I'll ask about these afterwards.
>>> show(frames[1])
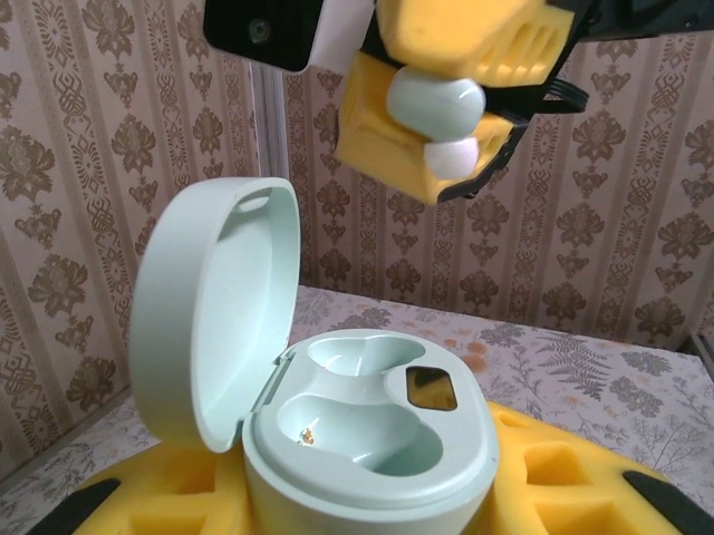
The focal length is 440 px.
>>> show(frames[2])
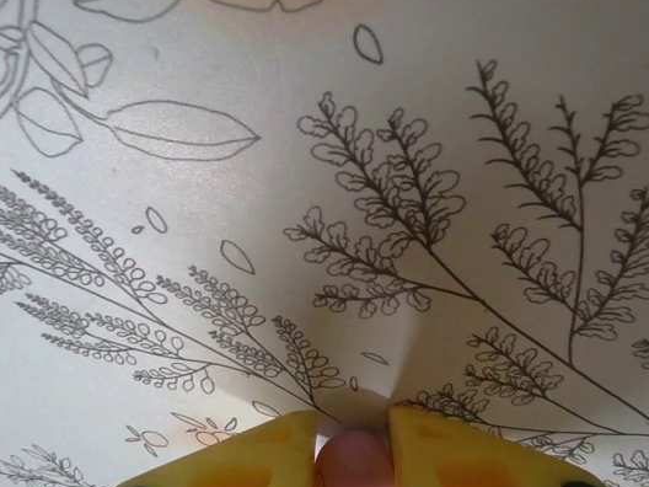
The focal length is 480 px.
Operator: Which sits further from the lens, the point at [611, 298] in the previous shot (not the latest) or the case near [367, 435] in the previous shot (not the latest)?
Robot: The point at [611, 298] in the previous shot (not the latest) is the more distant one.
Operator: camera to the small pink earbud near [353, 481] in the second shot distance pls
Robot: About 8.5 cm from the camera.
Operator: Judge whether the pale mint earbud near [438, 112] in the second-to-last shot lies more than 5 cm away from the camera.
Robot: yes
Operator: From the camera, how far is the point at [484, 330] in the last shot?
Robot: Close to 7.5 cm.
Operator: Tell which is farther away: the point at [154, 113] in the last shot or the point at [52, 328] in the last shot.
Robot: The point at [52, 328] in the last shot is further.
